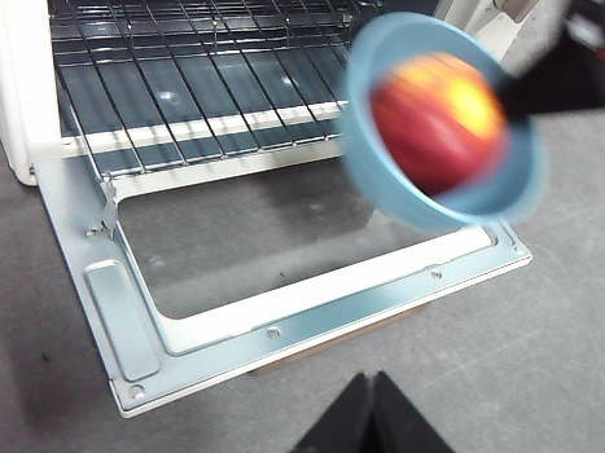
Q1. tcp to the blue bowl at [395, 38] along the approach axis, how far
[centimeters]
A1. ~23.4 centimeters

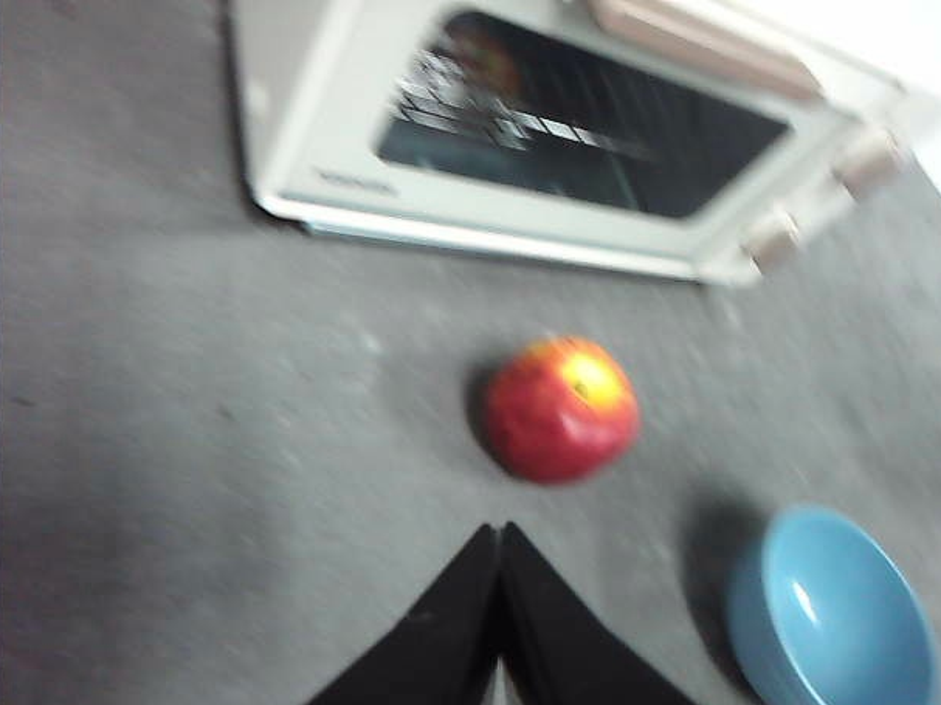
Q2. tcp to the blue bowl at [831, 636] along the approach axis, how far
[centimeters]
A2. ~22.6 centimeters

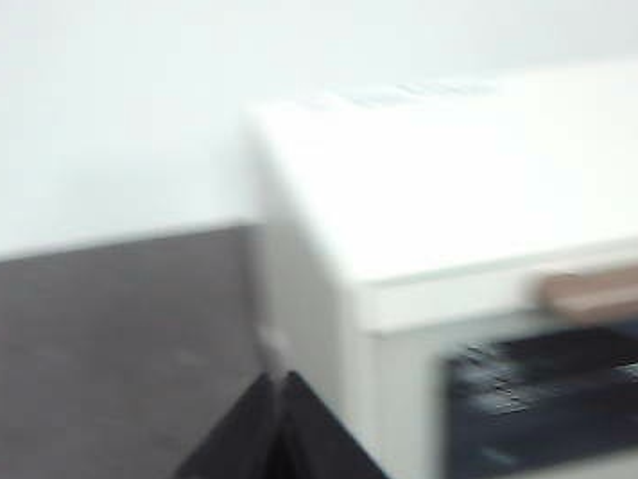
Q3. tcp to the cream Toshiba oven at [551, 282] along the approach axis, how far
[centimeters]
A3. ~20.5 centimeters

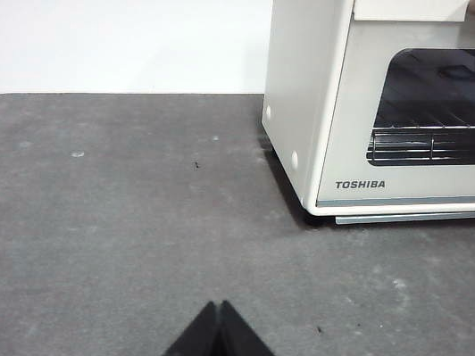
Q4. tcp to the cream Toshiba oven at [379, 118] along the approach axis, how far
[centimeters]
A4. ~19.9 centimeters

